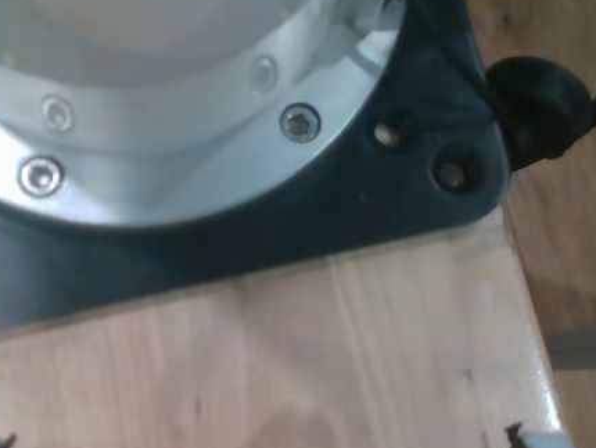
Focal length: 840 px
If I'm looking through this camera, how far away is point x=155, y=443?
About 17.9 cm.
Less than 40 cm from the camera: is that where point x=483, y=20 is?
no
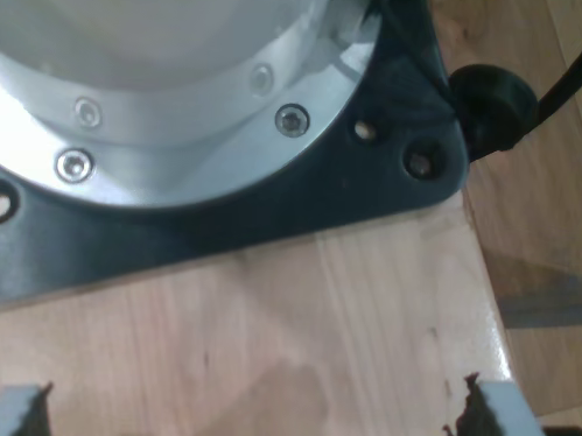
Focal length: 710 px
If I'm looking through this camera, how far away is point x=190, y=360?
About 18.1 cm.
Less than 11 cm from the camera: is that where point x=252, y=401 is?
no
